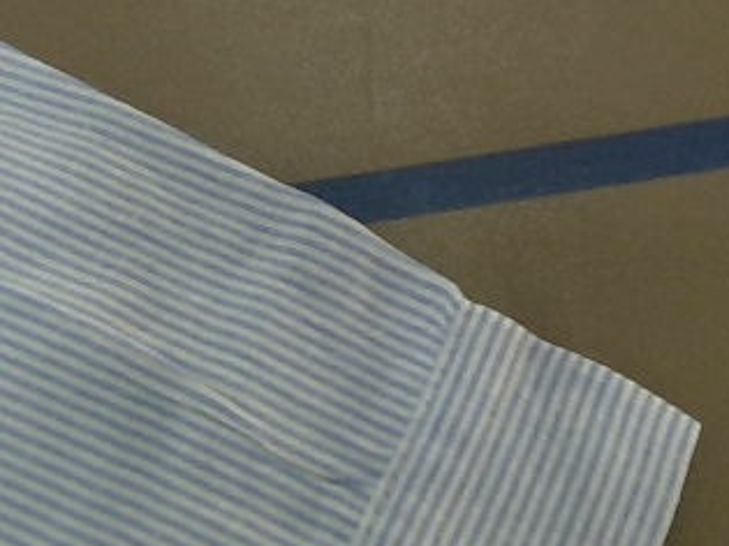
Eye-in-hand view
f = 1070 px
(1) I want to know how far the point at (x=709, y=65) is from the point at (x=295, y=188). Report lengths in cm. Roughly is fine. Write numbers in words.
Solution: eight centimetres
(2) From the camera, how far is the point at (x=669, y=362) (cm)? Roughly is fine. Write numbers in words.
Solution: eighteen centimetres
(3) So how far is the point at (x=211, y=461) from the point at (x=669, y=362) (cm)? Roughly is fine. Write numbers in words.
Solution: eight centimetres
